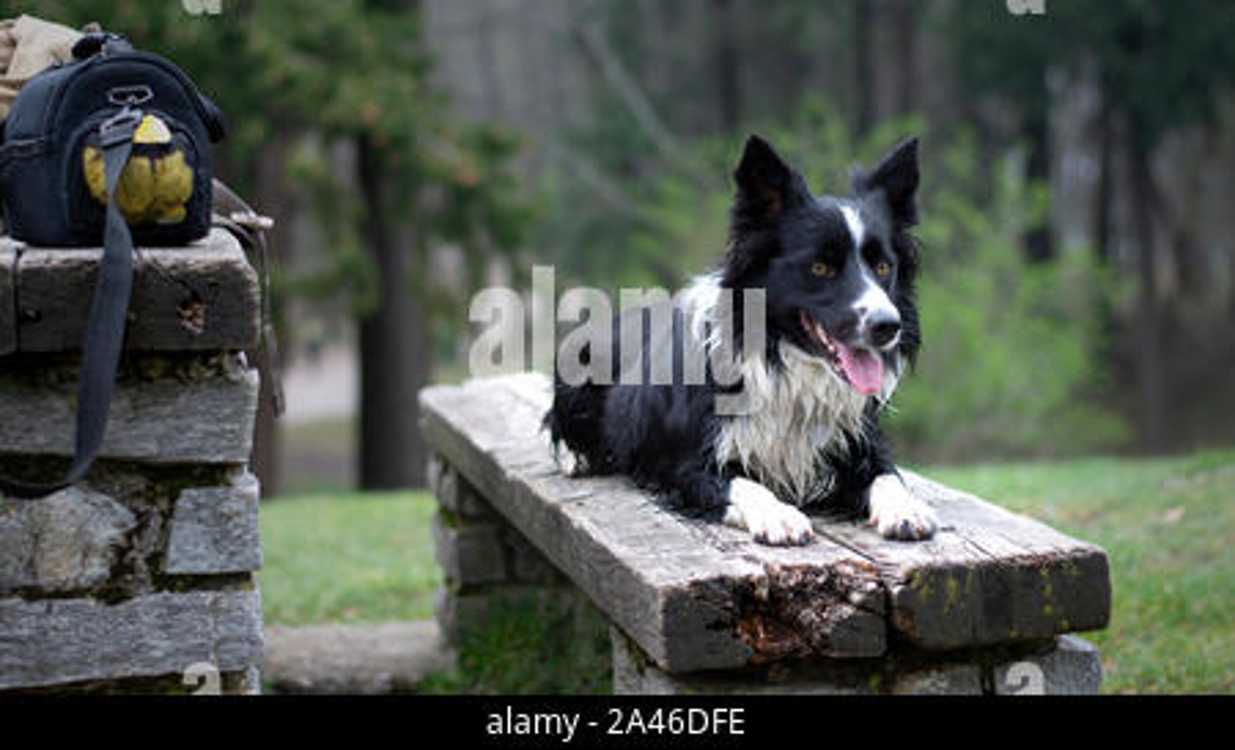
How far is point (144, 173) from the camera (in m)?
3.199
